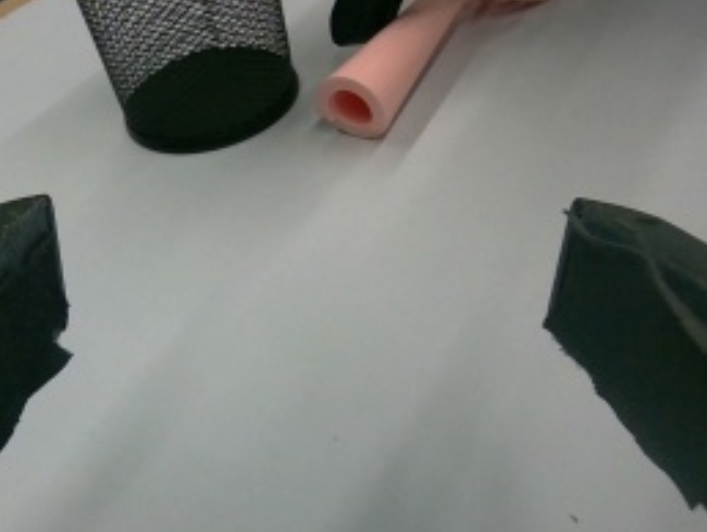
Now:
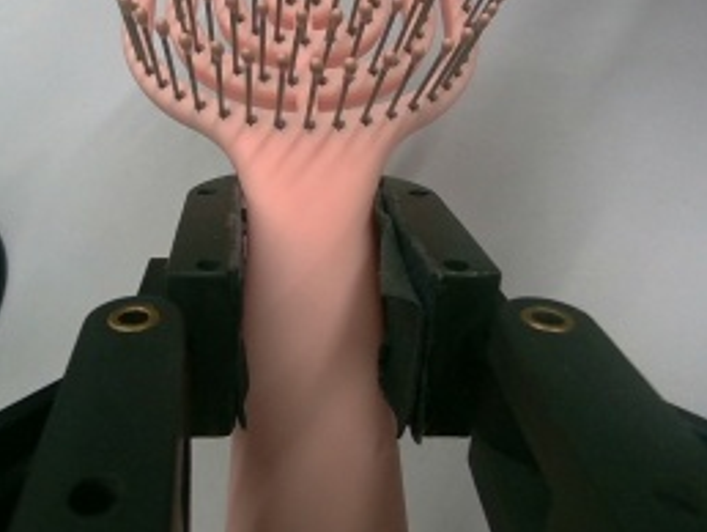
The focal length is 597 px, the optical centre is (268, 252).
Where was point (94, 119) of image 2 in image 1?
[322, 16]
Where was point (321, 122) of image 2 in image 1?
out of view
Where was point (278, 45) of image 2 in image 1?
out of view
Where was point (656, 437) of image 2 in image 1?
on the gripper
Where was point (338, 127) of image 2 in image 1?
out of view
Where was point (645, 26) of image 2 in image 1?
out of view
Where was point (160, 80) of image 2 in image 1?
out of view
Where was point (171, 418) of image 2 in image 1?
on the gripper
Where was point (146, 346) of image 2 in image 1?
on the gripper
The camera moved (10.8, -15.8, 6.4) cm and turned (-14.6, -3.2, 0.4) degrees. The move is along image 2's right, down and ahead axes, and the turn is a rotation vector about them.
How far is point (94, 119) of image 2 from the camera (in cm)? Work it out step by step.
Match in image 1: (322, 16)
Lens distortion: small
With the camera's turn undone = (322, 16) rotated by (14.6, 3.2, -0.4) degrees = (364, -188)
Parallax in y = -188 - 119 = -307 px
Pixels from centre = -188 - 252 = -440 px
Depth = (focal length * move down - pixels from centre * move ahead) / parallax = (597 * (-15.8) - (-440) * 6.4) / (-307) = (-9432.6 - (-2816)) / (-307) = -6616.6 / (-307) = 21.6 cm
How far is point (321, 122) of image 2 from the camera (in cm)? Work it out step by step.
Match in image 1: out of view, so can't triangulate
Estimated depth: about 10.0 cm
